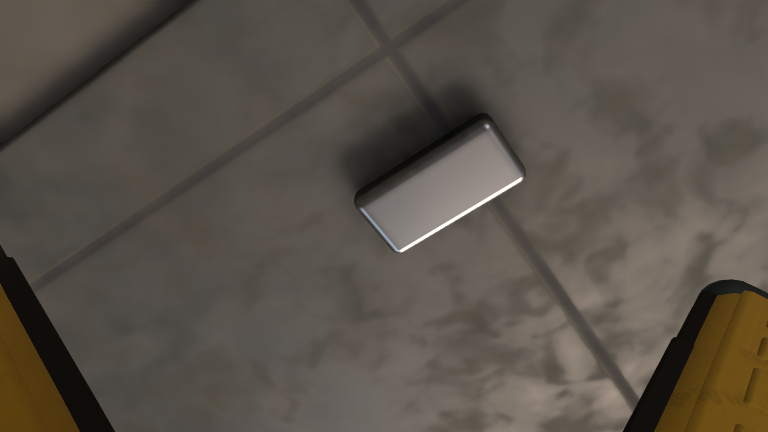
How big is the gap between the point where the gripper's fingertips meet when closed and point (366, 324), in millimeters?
279

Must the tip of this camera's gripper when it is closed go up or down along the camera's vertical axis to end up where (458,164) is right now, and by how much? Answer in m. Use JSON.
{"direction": "up", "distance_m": 0.039}

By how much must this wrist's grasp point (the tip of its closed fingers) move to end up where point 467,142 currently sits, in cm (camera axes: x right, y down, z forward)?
(4.4, -4.9, 20.4)

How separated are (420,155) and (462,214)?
37mm

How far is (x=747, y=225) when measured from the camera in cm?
36.8

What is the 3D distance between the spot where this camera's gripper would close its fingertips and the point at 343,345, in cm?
28.9

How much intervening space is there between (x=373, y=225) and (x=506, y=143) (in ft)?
0.246

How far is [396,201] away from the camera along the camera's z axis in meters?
0.335

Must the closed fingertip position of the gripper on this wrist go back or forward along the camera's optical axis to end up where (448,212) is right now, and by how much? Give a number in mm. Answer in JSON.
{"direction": "forward", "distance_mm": 223}

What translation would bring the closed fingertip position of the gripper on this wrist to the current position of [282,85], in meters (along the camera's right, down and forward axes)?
(-0.040, -0.074, 0.200)

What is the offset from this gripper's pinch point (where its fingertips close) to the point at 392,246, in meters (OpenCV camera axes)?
(0.010, 0.000, 0.232)

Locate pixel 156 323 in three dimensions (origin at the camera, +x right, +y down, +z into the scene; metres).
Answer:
(-0.125, 0.059, 0.386)

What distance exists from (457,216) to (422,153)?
0.037 metres

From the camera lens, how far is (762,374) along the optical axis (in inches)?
3.65

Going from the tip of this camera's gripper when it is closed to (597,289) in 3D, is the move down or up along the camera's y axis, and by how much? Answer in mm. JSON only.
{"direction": "down", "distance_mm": 26}

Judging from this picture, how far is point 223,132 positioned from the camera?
32.8 cm

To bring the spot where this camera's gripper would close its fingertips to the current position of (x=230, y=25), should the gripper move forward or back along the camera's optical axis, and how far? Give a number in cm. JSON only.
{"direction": "forward", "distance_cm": 18.5}

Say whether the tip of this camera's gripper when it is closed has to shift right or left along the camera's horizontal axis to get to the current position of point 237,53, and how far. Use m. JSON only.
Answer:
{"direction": "left", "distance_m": 0.059}

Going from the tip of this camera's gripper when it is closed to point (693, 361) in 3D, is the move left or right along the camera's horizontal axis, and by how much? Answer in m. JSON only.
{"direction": "right", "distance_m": 0.049}

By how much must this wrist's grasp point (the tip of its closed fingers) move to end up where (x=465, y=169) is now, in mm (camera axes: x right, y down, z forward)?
(44, -37, 211)
